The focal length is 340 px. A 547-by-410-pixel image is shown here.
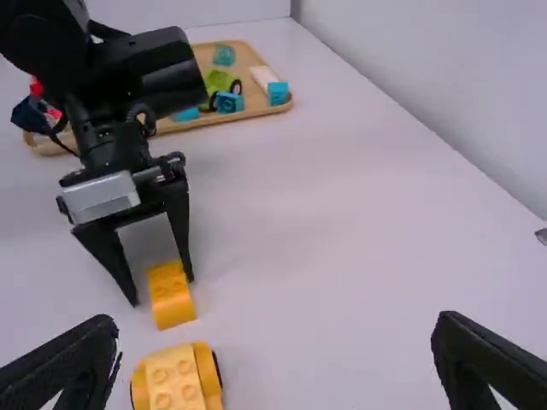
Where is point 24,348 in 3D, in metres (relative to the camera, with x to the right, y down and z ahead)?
(-0.198, 0.111, 0.263)

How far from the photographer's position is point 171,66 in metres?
0.29

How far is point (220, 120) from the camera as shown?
0.48 meters

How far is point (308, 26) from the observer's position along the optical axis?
79.8cm

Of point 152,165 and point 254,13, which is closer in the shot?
point 152,165

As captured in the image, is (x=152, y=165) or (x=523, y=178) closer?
(x=152, y=165)

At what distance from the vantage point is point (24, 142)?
41.6cm

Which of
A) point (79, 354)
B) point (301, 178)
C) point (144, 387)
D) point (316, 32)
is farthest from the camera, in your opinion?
point (316, 32)

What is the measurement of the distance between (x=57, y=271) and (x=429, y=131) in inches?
19.86

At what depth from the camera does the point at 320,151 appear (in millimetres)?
451

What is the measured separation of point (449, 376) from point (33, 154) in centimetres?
50.2

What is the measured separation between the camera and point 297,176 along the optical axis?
41.5 cm

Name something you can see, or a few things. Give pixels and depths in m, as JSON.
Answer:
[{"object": "yellow block", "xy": [171, 295], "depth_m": 0.274}, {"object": "wooden tray", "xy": [244, 61], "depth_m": 0.628}]

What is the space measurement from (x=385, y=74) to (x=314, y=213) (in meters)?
0.37

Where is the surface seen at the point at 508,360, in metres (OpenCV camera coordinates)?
(0.046, 0.030, 0.065)

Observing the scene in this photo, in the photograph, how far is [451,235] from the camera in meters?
0.36

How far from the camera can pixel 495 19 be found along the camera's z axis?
400mm

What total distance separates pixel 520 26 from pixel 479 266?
0.914ft
